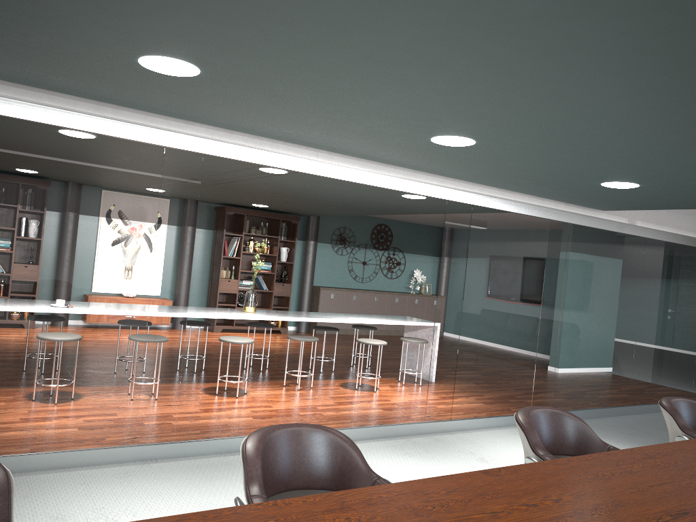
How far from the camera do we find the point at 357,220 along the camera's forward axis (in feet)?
37.3

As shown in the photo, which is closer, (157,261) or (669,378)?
(157,261)

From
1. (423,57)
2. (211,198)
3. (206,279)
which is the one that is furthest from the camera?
(206,279)

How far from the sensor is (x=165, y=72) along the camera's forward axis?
253 cm

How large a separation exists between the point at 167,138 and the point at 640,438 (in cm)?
472

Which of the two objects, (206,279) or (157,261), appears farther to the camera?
(206,279)

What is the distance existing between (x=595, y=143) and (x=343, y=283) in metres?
8.39

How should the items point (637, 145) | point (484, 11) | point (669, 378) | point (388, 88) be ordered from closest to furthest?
point (484, 11), point (388, 88), point (637, 145), point (669, 378)

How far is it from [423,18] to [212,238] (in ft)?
27.8

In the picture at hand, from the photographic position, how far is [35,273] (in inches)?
128

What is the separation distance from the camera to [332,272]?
439 inches

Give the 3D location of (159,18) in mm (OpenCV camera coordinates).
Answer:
(-615, -792, 1966)

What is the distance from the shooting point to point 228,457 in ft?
12.5

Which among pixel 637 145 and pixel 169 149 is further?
pixel 169 149

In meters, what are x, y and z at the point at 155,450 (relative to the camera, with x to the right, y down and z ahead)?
(-1.16, 1.14, 3.63)

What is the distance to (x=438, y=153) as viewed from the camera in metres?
3.75

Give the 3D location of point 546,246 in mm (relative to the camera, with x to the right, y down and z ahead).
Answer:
(1815, -133, 5504)

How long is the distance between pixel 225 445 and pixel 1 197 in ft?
6.45

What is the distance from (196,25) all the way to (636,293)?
18.7 feet

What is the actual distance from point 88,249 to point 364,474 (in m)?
2.26

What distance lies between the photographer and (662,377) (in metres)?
6.68

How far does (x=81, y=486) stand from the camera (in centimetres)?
314

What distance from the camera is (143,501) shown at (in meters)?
3.03
